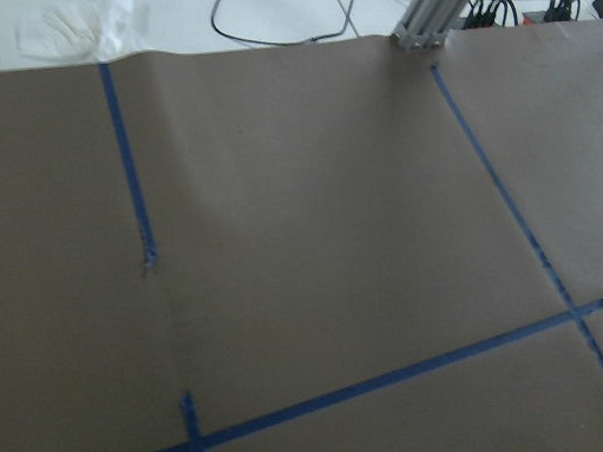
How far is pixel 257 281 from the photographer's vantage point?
424 millimetres

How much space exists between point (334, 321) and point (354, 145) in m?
0.165

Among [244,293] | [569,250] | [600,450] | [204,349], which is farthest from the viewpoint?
[569,250]

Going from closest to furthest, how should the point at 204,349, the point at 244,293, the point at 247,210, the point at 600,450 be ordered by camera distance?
the point at 204,349, the point at 244,293, the point at 247,210, the point at 600,450

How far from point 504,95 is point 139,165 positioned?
398 millimetres

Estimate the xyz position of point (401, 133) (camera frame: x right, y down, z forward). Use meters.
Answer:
(0.096, -0.088, 0.527)

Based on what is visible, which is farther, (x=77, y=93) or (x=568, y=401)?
(x=568, y=401)

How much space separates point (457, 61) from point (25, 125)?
1.425 ft

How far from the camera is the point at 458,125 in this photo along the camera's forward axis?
1.826 feet

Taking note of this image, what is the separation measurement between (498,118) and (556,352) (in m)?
0.240

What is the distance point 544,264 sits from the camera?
1.747ft

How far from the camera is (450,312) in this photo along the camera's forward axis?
0.476 meters

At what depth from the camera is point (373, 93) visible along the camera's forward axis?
1.770 ft

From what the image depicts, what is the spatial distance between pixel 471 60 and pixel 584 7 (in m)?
0.368

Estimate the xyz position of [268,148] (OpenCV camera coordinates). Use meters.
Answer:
(-0.029, -0.068, 0.474)

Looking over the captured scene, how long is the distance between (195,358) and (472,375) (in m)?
0.230

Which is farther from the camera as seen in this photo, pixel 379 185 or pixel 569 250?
pixel 569 250

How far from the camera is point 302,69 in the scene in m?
0.523

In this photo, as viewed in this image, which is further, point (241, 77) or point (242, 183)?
point (241, 77)

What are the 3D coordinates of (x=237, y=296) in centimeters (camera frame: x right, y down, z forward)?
(-4.8, 5.3, 41.3)

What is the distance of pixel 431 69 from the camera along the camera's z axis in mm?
581

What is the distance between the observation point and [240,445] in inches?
14.81

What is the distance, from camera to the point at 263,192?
0.455 metres
